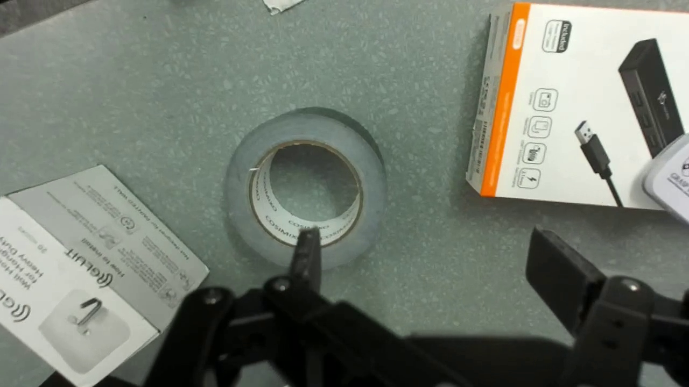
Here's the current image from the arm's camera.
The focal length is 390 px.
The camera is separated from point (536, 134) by 26.1 cm.
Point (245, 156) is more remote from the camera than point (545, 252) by 12.7 cm.
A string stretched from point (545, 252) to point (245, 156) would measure 19.8 cm.
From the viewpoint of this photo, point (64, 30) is 30.5 cm away.
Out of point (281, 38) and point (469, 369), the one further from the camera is point (281, 38).
